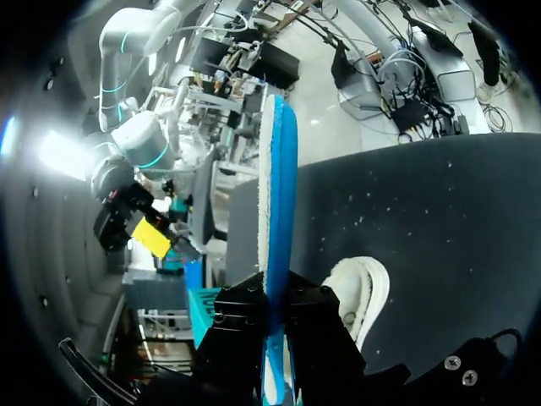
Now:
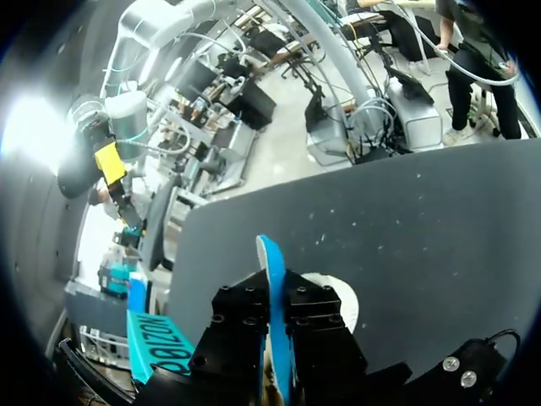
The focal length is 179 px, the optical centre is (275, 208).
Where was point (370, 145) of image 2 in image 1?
[404, 97]
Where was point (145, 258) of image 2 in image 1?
[196, 233]
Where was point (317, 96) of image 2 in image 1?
[340, 51]
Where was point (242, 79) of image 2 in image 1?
[256, 43]
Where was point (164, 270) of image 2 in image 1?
[217, 240]
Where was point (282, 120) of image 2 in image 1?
[310, 75]
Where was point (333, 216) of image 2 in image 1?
[369, 200]
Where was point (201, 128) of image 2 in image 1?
[227, 97]
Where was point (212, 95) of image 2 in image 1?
[230, 64]
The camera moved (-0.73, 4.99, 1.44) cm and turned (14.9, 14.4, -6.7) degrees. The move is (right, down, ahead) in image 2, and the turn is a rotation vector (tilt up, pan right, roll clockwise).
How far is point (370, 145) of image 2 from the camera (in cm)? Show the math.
Match in image 1: (404, 97)
Lens distortion: too large to triangulate
Depth by eye ~ 84.7 cm
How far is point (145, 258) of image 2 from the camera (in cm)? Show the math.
Match in image 1: (196, 233)
Lens distortion: too large to triangulate
Depth by eye ~ 100.9 cm
